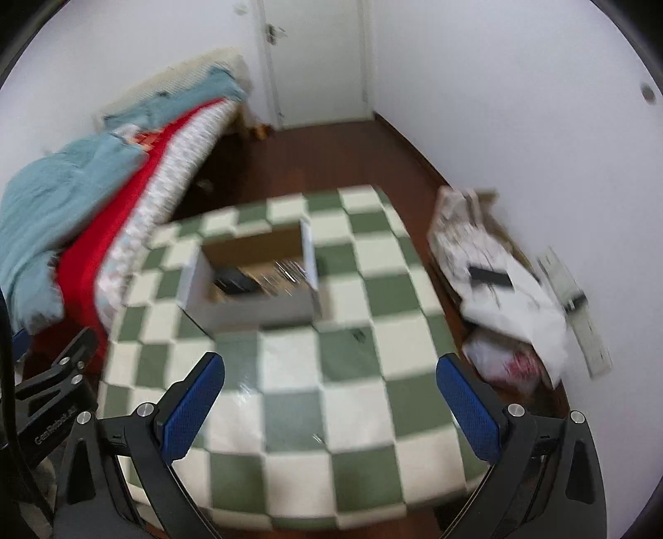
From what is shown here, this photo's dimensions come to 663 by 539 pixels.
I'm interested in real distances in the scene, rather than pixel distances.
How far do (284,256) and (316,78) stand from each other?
6.831 ft

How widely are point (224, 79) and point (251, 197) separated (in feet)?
3.705

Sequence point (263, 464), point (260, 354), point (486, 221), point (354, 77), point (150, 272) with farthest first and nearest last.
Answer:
point (354, 77) → point (486, 221) → point (150, 272) → point (260, 354) → point (263, 464)

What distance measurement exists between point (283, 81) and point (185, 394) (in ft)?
7.655

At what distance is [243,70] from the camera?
143.8 cm

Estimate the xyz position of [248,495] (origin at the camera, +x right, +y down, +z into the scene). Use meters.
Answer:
(-0.094, 0.244, 0.205)

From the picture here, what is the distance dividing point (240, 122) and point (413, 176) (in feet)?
5.063

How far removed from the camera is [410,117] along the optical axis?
1.363 m

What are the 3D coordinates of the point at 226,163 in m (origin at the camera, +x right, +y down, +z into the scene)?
(-0.780, -0.894, 1.666)

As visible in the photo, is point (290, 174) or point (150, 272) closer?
point (150, 272)

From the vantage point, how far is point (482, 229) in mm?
776

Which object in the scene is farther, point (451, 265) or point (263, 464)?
point (451, 265)

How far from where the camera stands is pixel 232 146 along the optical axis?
1863 millimetres

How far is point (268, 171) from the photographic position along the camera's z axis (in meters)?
1.489

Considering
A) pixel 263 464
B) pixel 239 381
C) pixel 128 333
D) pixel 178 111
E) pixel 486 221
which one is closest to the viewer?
pixel 263 464

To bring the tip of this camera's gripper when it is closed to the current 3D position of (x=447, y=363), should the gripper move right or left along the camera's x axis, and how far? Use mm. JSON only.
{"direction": "right", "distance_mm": 49}

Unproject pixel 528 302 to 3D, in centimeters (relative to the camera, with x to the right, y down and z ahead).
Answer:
(55.1, 5.6, 55.2)

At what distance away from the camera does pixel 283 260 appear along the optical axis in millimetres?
409

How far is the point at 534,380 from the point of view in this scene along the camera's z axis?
51.7 cm

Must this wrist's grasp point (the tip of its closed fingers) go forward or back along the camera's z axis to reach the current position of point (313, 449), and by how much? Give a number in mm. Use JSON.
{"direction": "forward", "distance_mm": 113}

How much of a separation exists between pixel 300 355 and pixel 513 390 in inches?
27.07

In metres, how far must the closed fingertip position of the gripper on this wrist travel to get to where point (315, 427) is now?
0.184

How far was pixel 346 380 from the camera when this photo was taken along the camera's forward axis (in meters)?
0.291

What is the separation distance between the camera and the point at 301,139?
1.794m

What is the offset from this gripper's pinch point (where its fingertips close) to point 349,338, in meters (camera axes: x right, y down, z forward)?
(0.024, 0.037, 0.195)

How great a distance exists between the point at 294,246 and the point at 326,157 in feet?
4.555
